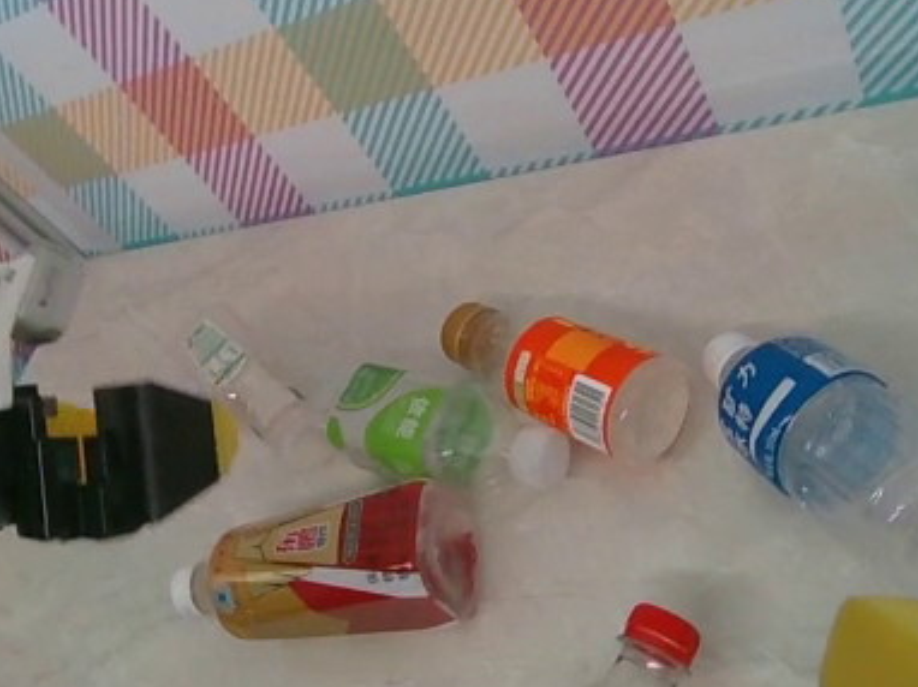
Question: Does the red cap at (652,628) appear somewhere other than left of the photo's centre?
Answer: yes

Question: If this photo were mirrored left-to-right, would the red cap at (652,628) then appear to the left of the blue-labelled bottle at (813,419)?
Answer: no

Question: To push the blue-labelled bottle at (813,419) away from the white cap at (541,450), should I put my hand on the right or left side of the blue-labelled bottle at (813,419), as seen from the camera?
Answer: left

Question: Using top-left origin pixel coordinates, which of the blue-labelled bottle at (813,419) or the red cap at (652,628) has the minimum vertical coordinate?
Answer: the blue-labelled bottle

